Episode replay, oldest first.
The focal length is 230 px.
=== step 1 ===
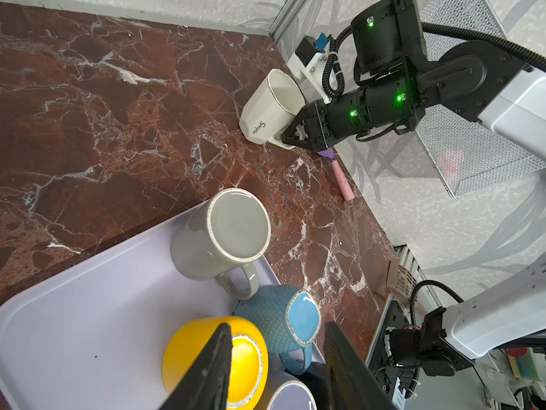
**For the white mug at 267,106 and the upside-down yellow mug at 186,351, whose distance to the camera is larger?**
white mug

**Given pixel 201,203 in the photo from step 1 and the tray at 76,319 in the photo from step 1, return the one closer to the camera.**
tray at 76,319 in the photo from step 1

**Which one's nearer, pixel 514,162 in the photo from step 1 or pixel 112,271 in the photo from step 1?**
pixel 112,271 in the photo from step 1

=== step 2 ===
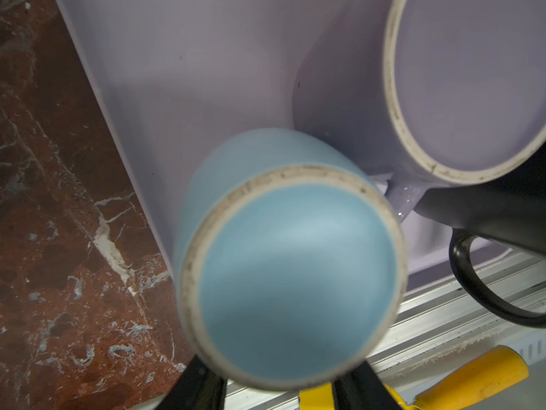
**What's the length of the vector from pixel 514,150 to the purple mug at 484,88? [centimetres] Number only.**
2.3

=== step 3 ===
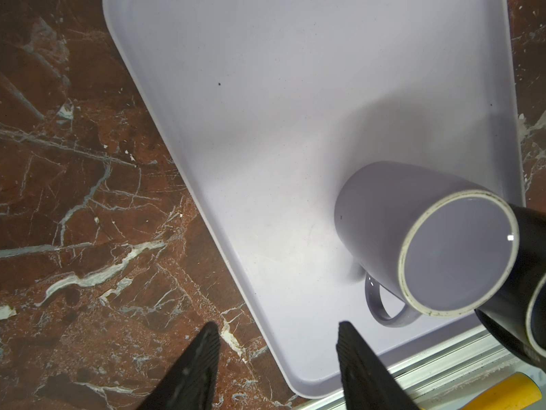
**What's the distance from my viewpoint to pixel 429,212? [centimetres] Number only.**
12.4

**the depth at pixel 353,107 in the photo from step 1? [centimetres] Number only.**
30.8

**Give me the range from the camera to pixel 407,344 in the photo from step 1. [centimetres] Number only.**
44.6

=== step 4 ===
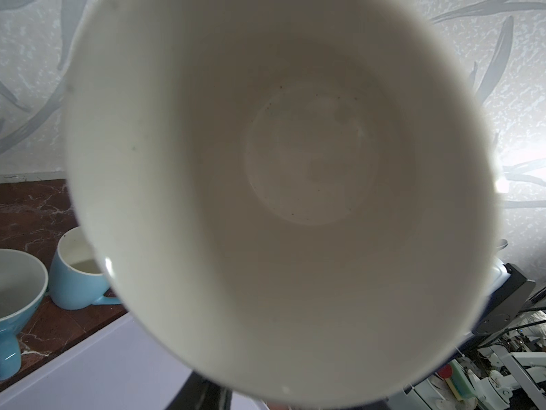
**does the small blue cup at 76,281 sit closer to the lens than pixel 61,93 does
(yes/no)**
yes

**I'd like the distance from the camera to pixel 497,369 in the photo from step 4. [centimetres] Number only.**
107.9

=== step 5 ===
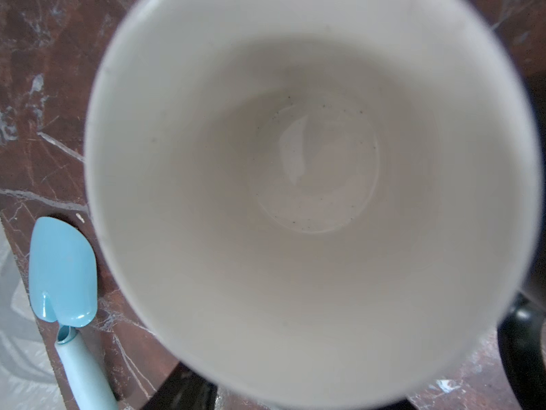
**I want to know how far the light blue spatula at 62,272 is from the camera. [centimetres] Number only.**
19.0

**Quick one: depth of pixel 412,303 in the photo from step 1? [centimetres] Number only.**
56.0

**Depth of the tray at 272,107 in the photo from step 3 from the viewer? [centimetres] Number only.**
18.2

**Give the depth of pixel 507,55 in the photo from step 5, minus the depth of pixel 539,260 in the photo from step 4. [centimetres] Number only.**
-52.4

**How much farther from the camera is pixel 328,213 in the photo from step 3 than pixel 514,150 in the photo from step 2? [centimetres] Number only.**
13.1

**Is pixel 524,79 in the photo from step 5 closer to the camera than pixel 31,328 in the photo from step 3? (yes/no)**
yes

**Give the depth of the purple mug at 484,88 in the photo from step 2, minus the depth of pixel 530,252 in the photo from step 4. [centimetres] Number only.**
-54.7

